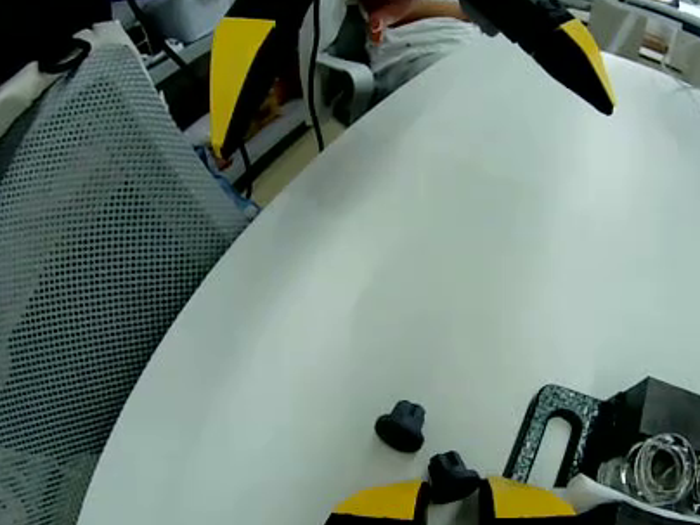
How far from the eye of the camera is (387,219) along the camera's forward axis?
0.205 metres

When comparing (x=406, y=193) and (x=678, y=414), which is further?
(x=406, y=193)

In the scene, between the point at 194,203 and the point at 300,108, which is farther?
the point at 300,108

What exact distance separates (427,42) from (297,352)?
0.902m

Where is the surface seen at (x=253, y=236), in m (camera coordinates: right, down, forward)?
(-0.059, -0.017, 0.220)

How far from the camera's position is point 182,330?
18.8cm

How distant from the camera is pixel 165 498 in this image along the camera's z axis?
0.131 m

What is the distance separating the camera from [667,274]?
14.4 cm

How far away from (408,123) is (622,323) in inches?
8.24

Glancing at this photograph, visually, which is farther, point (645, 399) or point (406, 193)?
point (406, 193)

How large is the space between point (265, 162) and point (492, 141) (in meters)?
1.501

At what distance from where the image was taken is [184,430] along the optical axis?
0.494ft

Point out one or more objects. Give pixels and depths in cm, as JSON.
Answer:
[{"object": "small dark rubber stopper", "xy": [449, 473], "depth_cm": 10.6}]

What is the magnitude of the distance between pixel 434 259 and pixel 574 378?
8.9cm

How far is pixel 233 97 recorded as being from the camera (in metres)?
0.100

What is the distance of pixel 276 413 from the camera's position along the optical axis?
0.147m

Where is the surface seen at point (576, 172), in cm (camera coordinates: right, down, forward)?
(14.5, -6.5, 20.6)

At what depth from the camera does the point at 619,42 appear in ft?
3.796
